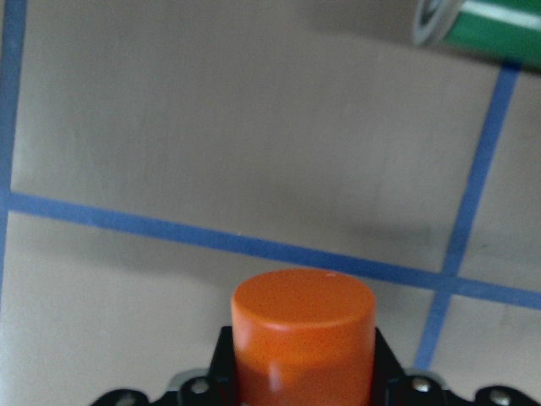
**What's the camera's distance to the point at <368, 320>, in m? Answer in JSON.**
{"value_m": 0.13}

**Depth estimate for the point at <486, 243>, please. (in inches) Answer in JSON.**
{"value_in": 8}

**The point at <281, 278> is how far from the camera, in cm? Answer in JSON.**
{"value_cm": 15}

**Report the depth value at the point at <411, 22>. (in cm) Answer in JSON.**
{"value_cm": 19}

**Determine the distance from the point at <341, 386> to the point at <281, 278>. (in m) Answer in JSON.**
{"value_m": 0.04}

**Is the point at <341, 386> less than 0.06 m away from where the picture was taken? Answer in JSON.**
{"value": false}

